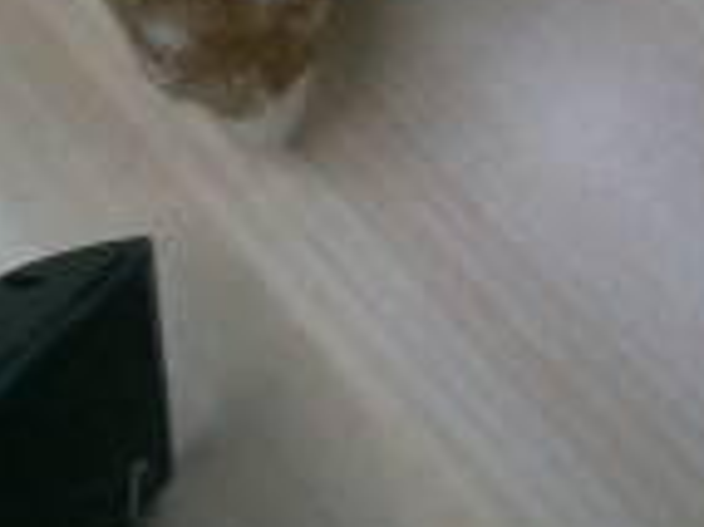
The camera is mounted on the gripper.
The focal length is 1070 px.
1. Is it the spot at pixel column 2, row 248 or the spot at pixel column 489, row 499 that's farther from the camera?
The spot at pixel column 2, row 248.
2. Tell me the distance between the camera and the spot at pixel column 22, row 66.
0.127 m.
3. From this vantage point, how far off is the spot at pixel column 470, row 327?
0.104 m.
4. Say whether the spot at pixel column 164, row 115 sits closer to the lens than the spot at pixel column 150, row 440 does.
Nope.
